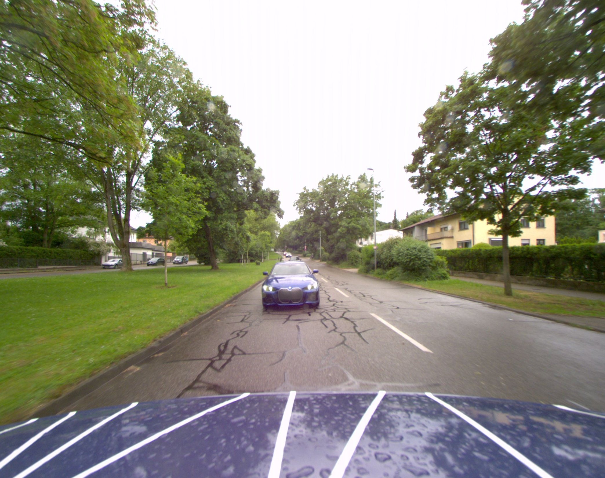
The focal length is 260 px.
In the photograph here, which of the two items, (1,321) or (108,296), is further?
(108,296)

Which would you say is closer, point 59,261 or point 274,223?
point 59,261

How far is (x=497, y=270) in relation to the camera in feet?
49.2

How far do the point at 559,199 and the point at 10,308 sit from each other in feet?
59.7

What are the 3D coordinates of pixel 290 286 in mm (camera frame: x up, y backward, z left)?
(-1456, -7952, 381)

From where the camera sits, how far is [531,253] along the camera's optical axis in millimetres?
12875

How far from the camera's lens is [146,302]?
8483 mm

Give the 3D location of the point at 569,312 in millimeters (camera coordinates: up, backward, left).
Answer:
(-2116, -7682, -7664)

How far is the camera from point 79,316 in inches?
256

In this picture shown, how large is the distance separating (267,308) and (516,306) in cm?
802

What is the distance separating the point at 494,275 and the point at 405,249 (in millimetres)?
4794

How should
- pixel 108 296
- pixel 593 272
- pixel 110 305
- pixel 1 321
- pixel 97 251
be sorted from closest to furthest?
pixel 1 321, pixel 110 305, pixel 108 296, pixel 593 272, pixel 97 251

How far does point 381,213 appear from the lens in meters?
40.2

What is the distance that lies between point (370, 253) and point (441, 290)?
10097 millimetres

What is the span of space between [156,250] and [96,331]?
68.1 metres

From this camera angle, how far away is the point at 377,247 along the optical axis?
21498 mm

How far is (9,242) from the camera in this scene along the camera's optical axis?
26109 millimetres

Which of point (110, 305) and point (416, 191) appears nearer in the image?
point (110, 305)

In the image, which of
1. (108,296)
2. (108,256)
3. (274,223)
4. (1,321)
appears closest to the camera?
(1,321)

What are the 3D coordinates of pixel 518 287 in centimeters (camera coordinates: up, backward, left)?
(-232, -1262, -1014)

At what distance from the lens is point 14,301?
7.95 metres

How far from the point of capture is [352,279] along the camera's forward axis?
18744 mm

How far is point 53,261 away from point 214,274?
76.2ft
